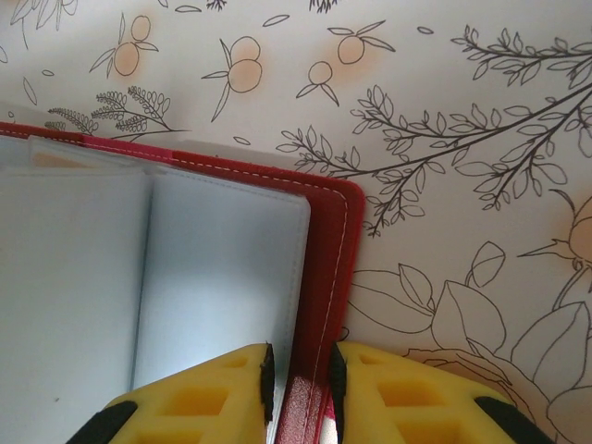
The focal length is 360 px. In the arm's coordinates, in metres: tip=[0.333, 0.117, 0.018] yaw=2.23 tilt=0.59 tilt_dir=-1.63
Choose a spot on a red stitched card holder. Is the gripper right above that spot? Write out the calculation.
Red stitched card holder: at (336, 201)
Where the gripper would land: (309, 353)
Offset right in the picture ≈ 0.008 m
Offset up in the picture ≈ 0.040 m
Picture right, in the arm's axes = (cos(yaw), sin(yaw)) = (cos(2.23), sin(2.23)) = (-0.612, 0.790)
Picture up, in the arm's axes = (-sin(yaw), cos(yaw)) = (-0.790, -0.612)
Move = offset right · picture right + offset up · picture up = 0.008 · (-0.612, 0.790) + 0.040 · (-0.790, -0.612) = (-0.036, -0.018) m
Goal = tip + move = (0.333, 0.117) + (-0.036, -0.018) = (0.297, 0.099) m
Distance to move = √((-0.036)² + (-0.018)²) = 0.040 m
Lined up (within 0.02 m)? 0.040 ≥ 0.02, so no
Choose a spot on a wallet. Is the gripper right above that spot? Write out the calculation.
Wallet: at (153, 261)
Where the gripper would land: (309, 353)
Offset right in the picture ≈ -0.048 m
Offset up in the picture ≈ 0.022 m
Picture right, in the arm's axes = (cos(yaw), sin(yaw)) = (cos(2.23), sin(2.23)) = (-0.612, 0.790)
Picture up, in the arm's axes = (-sin(yaw), cos(yaw)) = (-0.790, -0.612)
Move = offset right · picture right + offset up · picture up = -0.048 · (-0.612, 0.790) + 0.022 · (-0.790, -0.612) = (0.012, -0.051) m
Goal = tip + move = (0.333, 0.117) + (0.012, -0.051) = (0.345, 0.066) m
Distance to move = √(0.012² + (-0.051)²) = 0.052 m
Lined up (within 0.02 m)? 0.052 ≥ 0.02, so no
